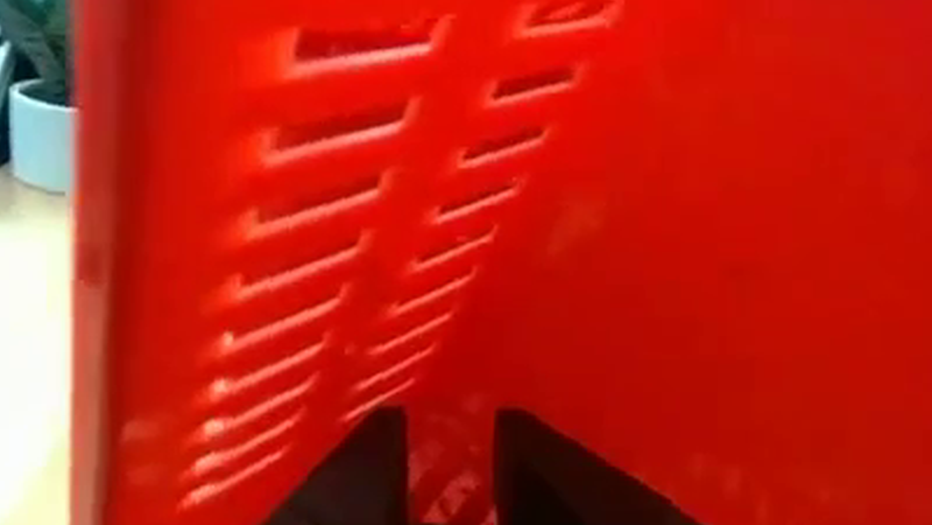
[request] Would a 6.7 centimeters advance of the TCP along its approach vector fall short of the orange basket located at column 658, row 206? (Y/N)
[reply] N
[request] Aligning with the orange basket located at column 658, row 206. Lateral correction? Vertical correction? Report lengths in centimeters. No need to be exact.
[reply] right 4 centimeters, then up 3 centimeters
